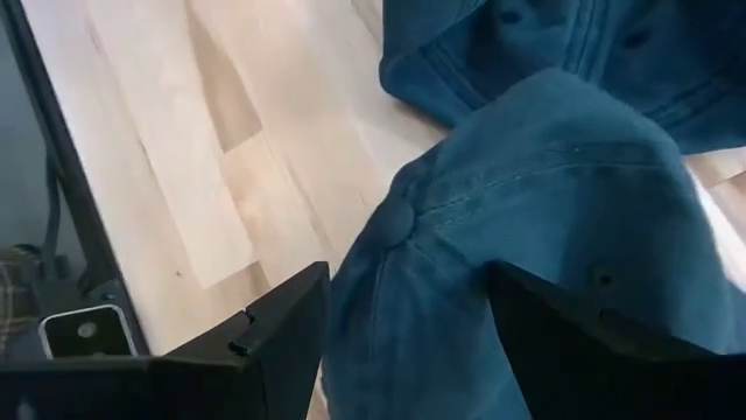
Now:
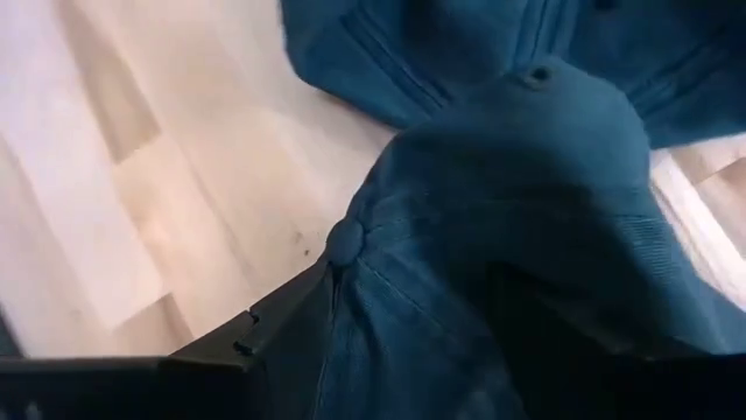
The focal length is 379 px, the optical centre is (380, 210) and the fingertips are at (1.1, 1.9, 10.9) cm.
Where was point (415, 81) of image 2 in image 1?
[477, 97]
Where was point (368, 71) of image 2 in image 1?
[438, 88]
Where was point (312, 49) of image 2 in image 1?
[395, 70]
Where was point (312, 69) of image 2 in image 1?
[394, 84]
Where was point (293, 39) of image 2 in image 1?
[384, 62]
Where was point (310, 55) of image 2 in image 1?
[394, 74]
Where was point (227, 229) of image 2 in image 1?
[311, 209]
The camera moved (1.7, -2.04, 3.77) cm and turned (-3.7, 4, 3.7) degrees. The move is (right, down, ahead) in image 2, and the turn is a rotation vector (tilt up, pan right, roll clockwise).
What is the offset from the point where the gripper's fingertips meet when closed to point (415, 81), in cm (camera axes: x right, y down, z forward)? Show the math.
Same point in image 1: (477, 97)
Lens distortion: small
Without the rotation = (477, 97) rotated by (3.7, -4, -3.7) degrees = (443, 66)
Disparity in x = 443 - 415 = 28 px
Pixels from centre = 443 - 380 = 63 px
Depth = (focal length * move right - pixels from centre * move ahead) / disparity = (379 * 1.7 - 63 * 3.77) / 28 = (644.3 - 237.51) / 28 = 406.79 / 28 = 14.5 cm
Right of the camera = (x - centre x) * depth / focal length = (415 - 380) * 14.5 / 379 = 1.3 cm
Down from the camera = (y - centre y) * depth / focal length = (81 - 210) * 14.5 / 379 = -4.9 cm
From the fingertips = (right, down, depth) - fingertips = (1.3, -4.9, 14.5) - (1.1, 1.9, 10.9) = (0.2, -6.8, 3.6) cm
Between the fingers? no
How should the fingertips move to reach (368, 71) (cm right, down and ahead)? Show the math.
Same point in image 1: (438, 88)
Lens distortion: small
Without the rotation = (438, 88) rotated by (3.7, -4, -3.7) degrees = (403, 59)
Disparity in x = 403 - 368 = 35 px
Pixels from centre = 403 - 380 = 23 px
Depth = (focal length * move right - pixels from centre * move ahead) / disparity = (379 * 1.7 - 23 * 3.77) / 35 = (644.3 - 86.71) / 35 = 557.59 / 35 = 15.9 cm
Right of the camera = (x - centre x) * depth / focal length = (368 - 380) * 15.9 / 379 = -0.5 cm
Down from the camera = (y - centre y) * depth / focal length = (71 - 210) * 15.9 / 379 = -5.8 cm
From the fingertips = (right, down, depth) - fingertips = (-0.5, -5.8, 15.9) - (1.1, 1.9, 10.9) = (-1.6, -7.7, 5.0) cm
Between the fingers? no
